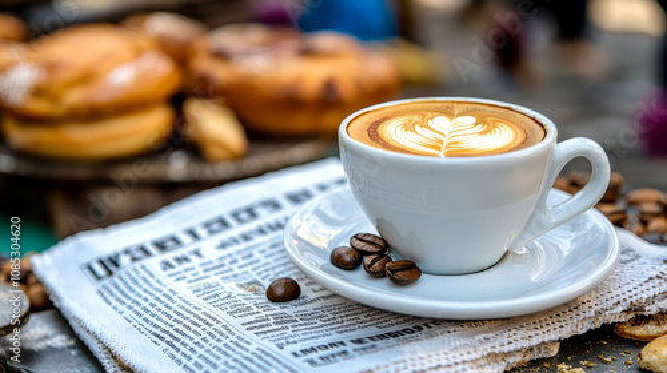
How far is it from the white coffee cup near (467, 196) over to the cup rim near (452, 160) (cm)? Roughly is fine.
2cm.

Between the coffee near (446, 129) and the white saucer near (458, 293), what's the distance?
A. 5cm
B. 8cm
B

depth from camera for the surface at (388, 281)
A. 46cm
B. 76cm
A

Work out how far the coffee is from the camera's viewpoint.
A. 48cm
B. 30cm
A

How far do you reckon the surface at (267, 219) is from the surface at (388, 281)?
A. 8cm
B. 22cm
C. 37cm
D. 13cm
D

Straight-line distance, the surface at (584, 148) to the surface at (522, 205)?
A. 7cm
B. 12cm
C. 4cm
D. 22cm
C

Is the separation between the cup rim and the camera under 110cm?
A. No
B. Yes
B

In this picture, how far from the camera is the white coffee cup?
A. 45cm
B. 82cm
A

